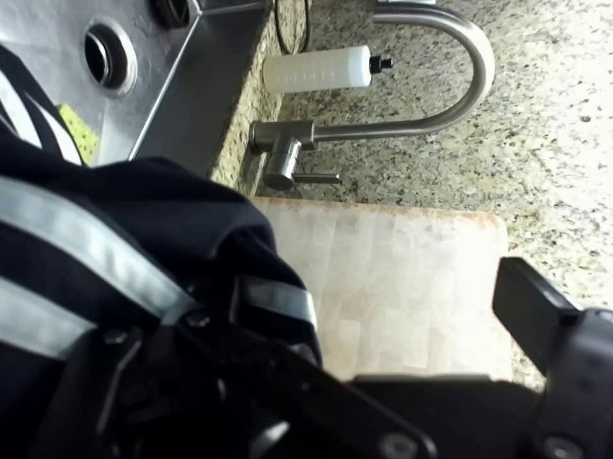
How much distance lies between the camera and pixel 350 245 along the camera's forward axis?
62.0 cm

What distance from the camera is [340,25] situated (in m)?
0.874

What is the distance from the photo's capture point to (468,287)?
1.892 feet

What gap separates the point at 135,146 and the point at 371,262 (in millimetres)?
397

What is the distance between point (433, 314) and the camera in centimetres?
56.5

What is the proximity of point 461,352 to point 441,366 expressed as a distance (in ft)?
0.094

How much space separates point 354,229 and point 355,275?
0.223 ft

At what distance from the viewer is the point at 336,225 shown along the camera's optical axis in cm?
63.9

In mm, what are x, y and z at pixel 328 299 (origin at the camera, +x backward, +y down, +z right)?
(-583, 88, 27)

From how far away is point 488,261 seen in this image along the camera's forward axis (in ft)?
1.933

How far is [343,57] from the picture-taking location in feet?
2.394

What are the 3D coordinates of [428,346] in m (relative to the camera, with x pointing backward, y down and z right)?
(-0.547, 0.135, 0.140)

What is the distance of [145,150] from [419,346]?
19.10 inches

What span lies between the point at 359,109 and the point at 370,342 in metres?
0.421

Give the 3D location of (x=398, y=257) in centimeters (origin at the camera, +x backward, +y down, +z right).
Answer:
(-60.5, 3.6, 11.7)

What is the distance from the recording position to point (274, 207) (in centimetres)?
66.9

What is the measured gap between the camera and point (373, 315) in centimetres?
56.8
